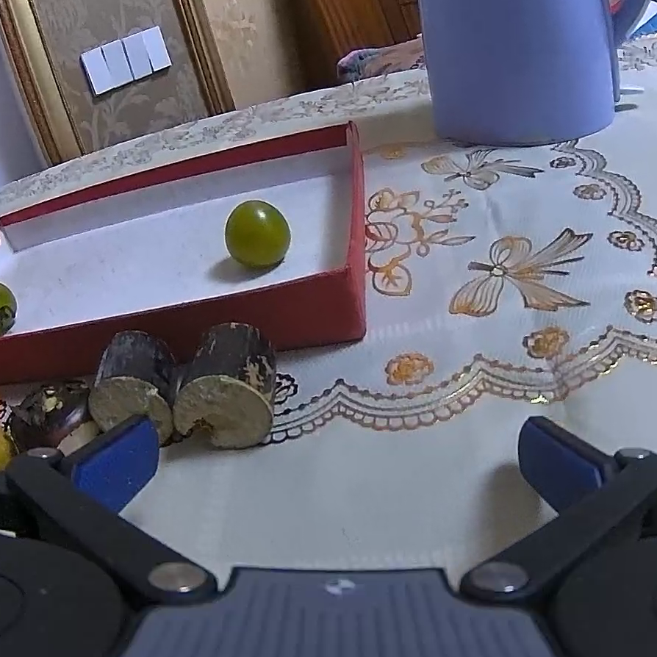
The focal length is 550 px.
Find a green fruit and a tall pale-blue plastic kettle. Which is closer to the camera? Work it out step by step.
Green fruit: at (257, 230), depth ≈ 27.1 cm
Tall pale-blue plastic kettle: at (522, 34), depth ≈ 32.2 cm
Compare the depths: 27.1 < 32.2
Closer to the camera: green fruit
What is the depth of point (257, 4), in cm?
111.9
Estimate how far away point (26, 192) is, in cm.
60.9
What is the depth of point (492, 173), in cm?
32.2
